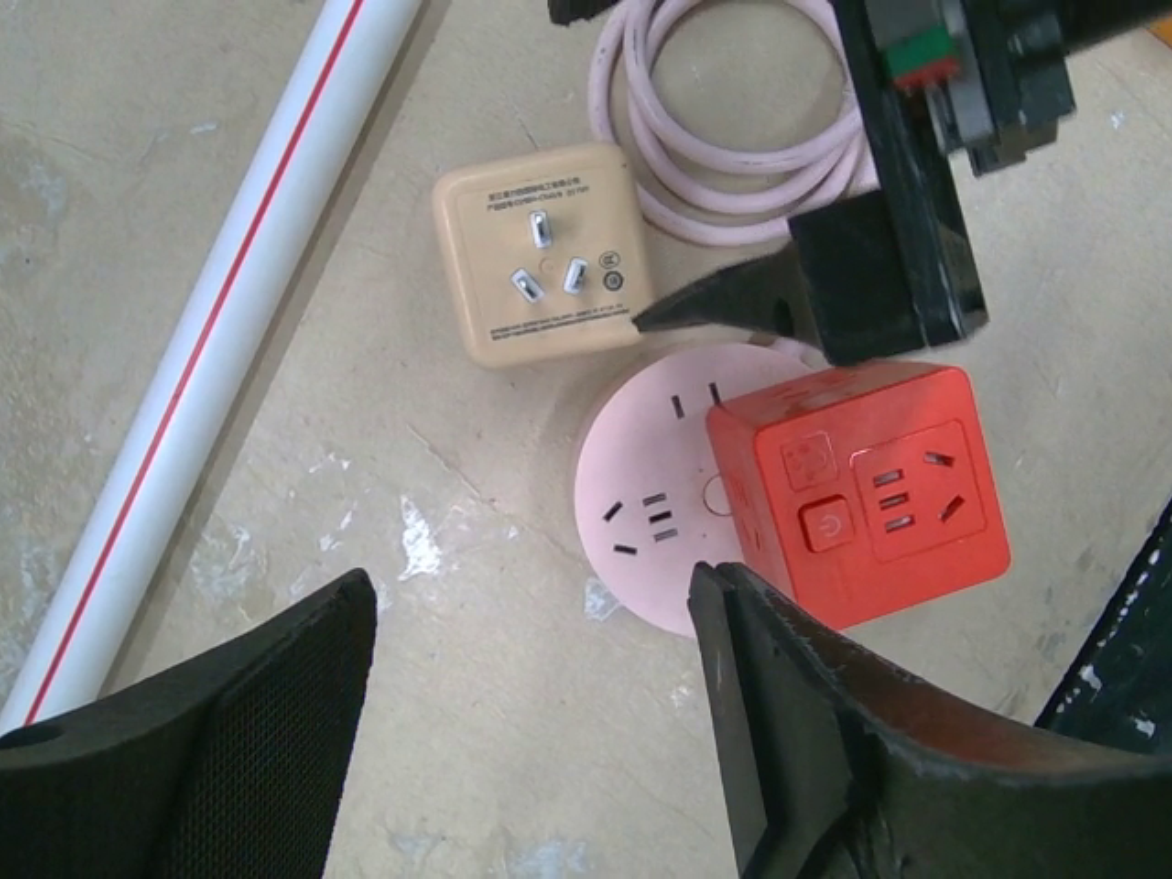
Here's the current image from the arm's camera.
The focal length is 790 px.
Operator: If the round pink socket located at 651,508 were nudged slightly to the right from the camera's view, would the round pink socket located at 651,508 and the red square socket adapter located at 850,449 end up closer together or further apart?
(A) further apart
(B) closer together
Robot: B
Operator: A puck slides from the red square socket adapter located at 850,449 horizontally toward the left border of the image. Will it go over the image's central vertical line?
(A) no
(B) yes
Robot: B
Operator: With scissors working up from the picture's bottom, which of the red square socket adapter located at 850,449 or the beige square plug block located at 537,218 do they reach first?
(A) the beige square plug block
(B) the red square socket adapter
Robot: B
